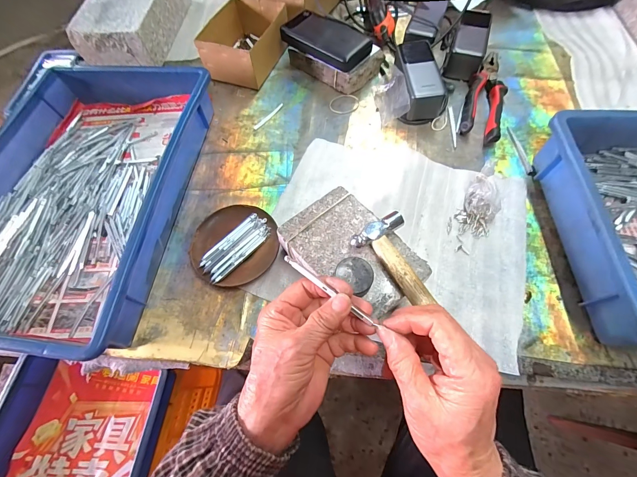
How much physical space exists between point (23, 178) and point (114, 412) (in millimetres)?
447

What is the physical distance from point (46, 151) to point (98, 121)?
9.8 centimetres

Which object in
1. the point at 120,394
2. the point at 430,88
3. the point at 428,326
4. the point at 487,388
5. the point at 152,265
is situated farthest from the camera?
the point at 120,394

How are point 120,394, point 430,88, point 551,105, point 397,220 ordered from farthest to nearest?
point 120,394, point 551,105, point 430,88, point 397,220

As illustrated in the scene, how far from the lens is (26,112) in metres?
0.435

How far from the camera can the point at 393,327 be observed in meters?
0.225

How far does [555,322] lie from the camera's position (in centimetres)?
35.3

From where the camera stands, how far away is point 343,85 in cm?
50.2

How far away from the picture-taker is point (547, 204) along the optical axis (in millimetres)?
411

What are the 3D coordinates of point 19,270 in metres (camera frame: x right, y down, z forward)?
(-0.385, 0.041, 0.369)

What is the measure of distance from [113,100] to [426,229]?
57.6 cm

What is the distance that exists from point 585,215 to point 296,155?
1.224 ft

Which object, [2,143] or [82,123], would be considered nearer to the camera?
[2,143]

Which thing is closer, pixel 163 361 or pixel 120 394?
pixel 163 361

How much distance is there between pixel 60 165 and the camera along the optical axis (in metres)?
0.442

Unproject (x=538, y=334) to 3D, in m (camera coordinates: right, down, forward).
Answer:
(0.249, 0.108, 0.345)

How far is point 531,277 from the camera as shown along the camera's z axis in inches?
14.76

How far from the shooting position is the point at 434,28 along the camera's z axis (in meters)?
0.508

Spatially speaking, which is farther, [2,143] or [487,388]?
[2,143]

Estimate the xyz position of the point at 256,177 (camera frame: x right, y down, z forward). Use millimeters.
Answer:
(-95, -94, 446)

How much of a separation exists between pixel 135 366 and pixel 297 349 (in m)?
0.258

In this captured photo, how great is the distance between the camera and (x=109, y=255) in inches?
15.73

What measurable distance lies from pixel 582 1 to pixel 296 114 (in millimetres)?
620
